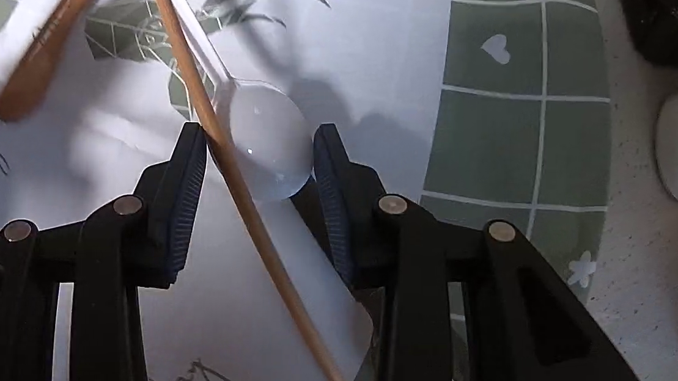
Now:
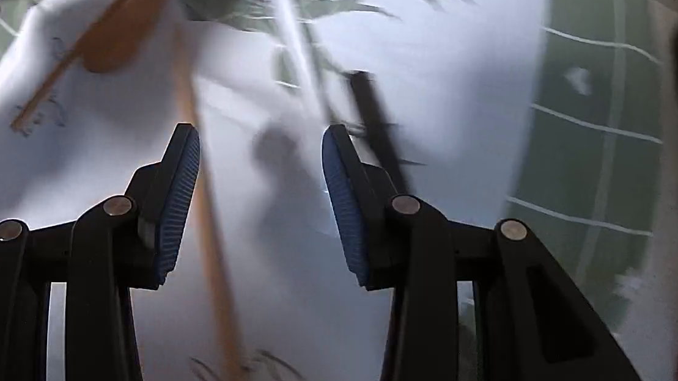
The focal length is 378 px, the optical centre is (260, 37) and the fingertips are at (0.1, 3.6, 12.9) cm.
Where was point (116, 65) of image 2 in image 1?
[28, 113]
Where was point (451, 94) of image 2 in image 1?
[352, 92]
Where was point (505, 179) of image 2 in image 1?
[422, 174]
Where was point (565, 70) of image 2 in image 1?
[482, 41]
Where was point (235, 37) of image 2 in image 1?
[135, 69]
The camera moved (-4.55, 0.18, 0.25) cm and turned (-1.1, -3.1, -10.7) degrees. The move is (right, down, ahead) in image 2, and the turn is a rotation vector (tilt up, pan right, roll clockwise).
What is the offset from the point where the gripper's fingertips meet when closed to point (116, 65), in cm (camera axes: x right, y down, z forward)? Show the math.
Same point in image 1: (28, 113)
Lens distortion: too large to triangulate
Estimated depth ≈ 19.8 cm
Right of the camera ≈ -8.0 cm
Down from the camera ≈ 1.6 cm
Offset = (right, down, depth) − fingertips = (-8.0, 1.6, 19.8) − (0.1, 3.6, 12.9) = (-8.1, -2.0, 6.9) cm
Between the fingers? no
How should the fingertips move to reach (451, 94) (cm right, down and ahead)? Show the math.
Same point in image 1: (352, 92)
Lens distortion: too large to triangulate
Estimated depth ≈ 15.5 cm
Right of the camera ≈ 8.7 cm
Down from the camera ≈ 2.6 cm
Offset = (right, down, depth) − fingertips = (8.7, 2.6, 15.5) − (0.1, 3.6, 12.9) = (8.6, -1.0, 2.6) cm
Between the fingers? no
